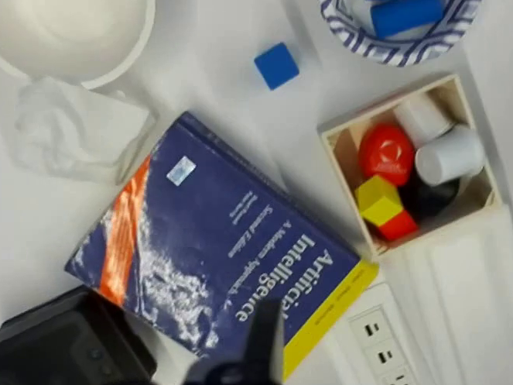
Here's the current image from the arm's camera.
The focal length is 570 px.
Looking at the blue book, how wide is it in meters?
Somewhere near 0.243 meters.
